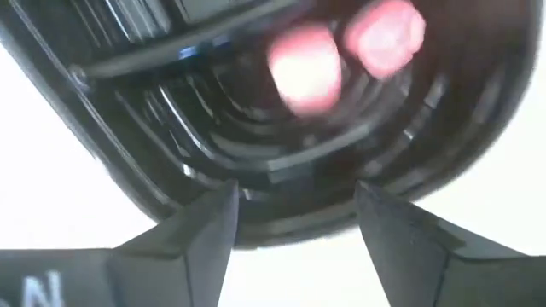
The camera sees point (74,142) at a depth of 150 mm.
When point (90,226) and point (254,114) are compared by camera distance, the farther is point (90,226).
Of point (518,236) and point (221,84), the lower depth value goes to point (221,84).
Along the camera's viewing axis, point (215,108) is 137 mm out.
